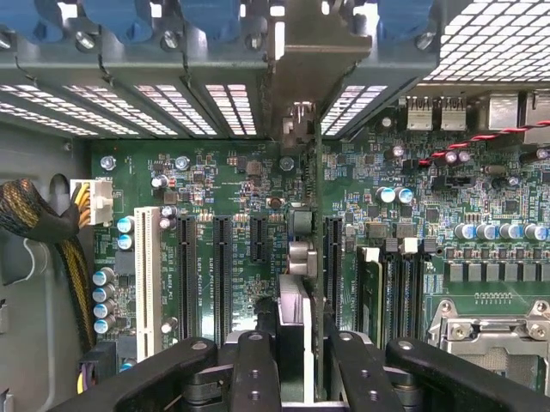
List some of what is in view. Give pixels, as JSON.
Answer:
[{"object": "gpu", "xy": [302, 283]}]

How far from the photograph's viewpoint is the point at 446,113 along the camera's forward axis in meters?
0.175

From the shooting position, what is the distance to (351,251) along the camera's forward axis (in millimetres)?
192

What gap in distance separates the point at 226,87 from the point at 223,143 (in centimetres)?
9.3

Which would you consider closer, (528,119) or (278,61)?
(278,61)

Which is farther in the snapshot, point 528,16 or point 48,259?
point 48,259

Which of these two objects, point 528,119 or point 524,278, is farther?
point 524,278

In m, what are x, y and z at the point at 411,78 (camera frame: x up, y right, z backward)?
(0.036, 0.037, -0.090)

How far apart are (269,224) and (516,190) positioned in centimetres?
14.4

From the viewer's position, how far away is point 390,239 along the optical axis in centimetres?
17.7

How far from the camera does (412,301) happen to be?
0.630 ft

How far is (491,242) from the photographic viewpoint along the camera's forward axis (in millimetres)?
193

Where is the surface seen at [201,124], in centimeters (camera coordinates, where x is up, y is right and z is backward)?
(3.8, -3.2, -15.1)

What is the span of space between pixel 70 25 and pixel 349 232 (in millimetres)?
155

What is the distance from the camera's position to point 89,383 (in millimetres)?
169

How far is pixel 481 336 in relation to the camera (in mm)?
192

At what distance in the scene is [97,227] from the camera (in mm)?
192

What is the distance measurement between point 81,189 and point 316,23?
0.139 metres
